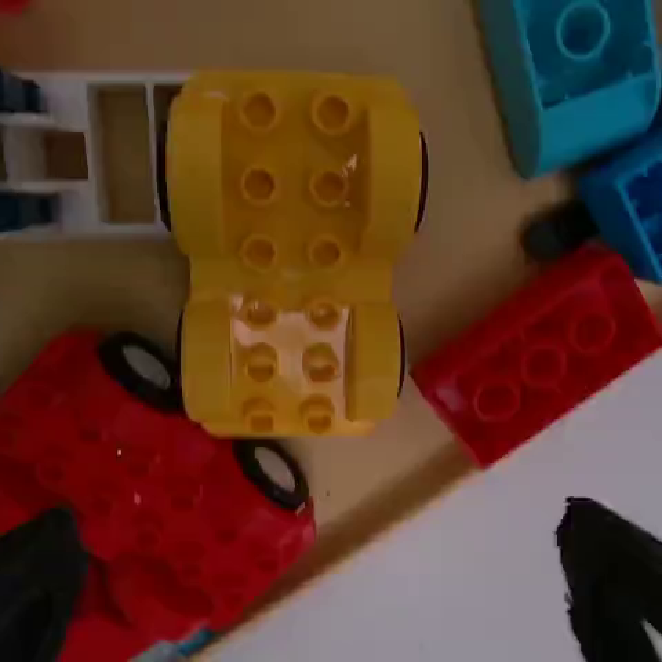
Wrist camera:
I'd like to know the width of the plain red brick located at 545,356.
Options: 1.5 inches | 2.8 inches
1.5 inches
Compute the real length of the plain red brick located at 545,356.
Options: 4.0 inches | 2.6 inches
2.6 inches
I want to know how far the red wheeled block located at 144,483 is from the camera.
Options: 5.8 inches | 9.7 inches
5.8 inches
